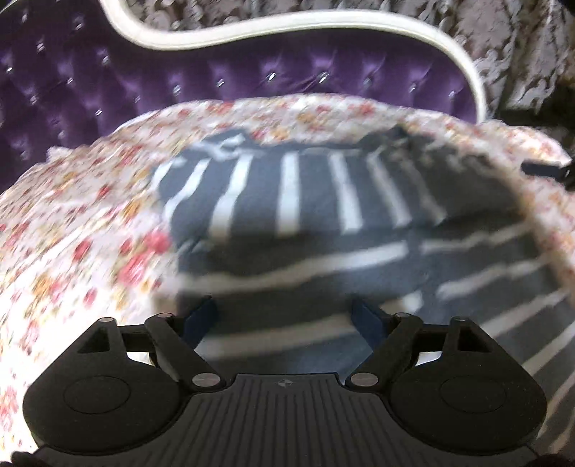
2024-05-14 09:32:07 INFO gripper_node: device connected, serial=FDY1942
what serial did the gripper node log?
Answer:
The logged serial is FDY1942.
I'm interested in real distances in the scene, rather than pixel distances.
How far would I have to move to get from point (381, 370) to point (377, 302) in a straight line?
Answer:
0.086 metres
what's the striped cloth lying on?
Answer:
the floral bedspread
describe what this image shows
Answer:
A black gripper is in front of a grey and white striped garment laid partly folded on a floral bedspread, with a purple tufted headboard behind.
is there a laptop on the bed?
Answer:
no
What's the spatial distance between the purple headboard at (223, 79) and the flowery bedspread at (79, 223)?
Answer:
0.366 metres
